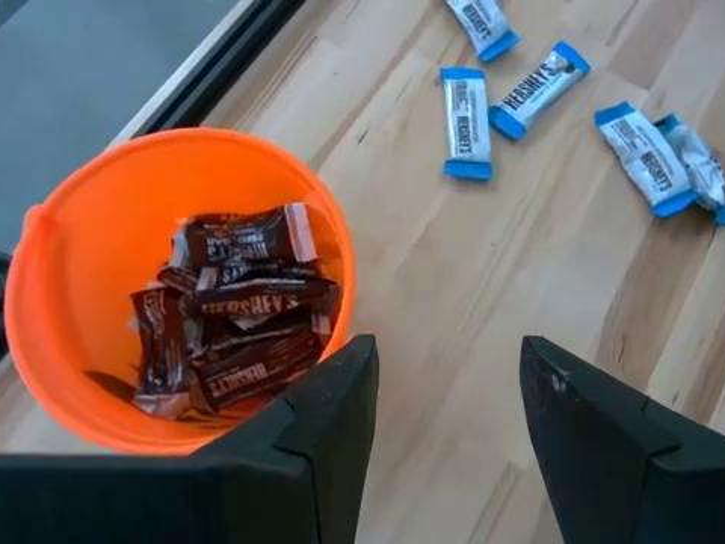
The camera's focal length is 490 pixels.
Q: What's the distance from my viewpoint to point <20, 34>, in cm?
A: Approx. 152.1 cm
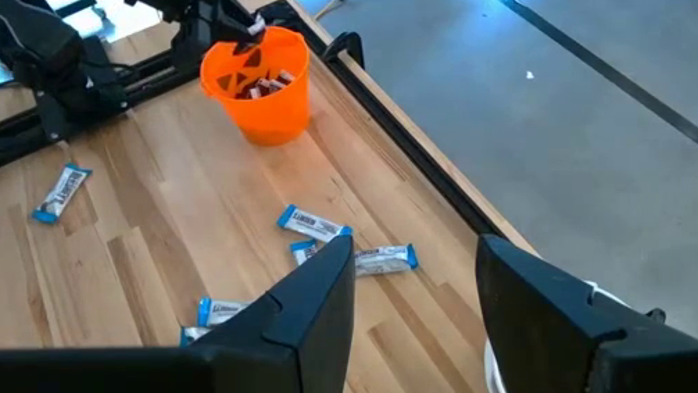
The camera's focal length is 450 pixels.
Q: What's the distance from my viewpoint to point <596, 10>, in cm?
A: Approx. 204.0 cm
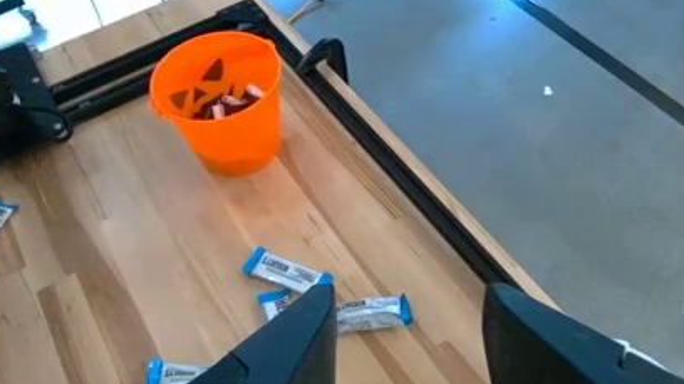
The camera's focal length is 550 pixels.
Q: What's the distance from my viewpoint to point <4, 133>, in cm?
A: Approx. 71.5 cm
